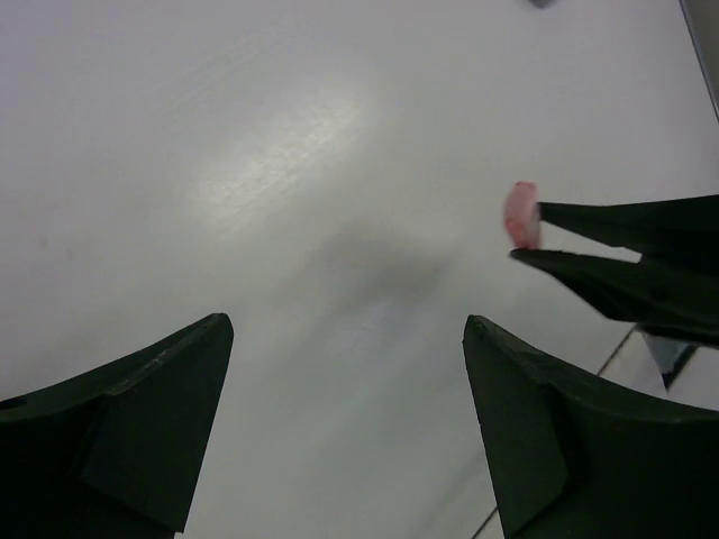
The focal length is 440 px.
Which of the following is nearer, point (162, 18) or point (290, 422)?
point (162, 18)

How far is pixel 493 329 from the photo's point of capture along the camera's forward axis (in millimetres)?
126

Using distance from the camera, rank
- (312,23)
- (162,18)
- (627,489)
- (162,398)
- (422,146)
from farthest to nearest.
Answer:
(422,146) > (312,23) > (162,18) > (162,398) > (627,489)

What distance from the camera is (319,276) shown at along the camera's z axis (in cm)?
37.2

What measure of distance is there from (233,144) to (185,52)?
71 mm

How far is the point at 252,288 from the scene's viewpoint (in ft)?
1.143

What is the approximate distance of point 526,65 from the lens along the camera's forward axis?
1.495 feet

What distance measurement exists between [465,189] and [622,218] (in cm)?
19.7

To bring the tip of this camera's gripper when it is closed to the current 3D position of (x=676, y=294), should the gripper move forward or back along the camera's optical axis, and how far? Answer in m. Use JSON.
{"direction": "forward", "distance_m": 0.071}

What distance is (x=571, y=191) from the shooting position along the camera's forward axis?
0.496 metres

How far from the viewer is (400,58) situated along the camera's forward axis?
39.2 cm

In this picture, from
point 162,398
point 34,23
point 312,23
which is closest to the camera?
point 162,398

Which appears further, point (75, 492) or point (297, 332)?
point (297, 332)

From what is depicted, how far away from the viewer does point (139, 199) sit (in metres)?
0.310

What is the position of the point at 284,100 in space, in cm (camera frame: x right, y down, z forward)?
(-6.2, -14.0, 35.0)

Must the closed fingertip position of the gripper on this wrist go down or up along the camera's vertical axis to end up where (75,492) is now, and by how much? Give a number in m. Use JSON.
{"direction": "down", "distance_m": 0.019}

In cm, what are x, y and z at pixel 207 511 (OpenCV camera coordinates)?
(-12.3, 18.8, 34.5)

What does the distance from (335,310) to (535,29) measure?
1.192 feet

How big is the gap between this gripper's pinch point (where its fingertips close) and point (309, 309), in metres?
0.225

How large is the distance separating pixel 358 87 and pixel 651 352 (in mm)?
510

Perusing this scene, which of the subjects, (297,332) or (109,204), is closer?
(109,204)

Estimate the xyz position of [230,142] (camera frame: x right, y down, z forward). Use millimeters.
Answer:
(-101, -102, 334)

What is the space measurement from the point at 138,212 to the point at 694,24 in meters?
0.719

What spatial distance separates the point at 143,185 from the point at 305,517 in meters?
0.304

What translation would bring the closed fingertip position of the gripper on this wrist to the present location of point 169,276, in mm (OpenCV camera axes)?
(-136, -15, 172)

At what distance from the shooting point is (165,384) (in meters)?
0.102

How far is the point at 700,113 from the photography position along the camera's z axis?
23.39 inches
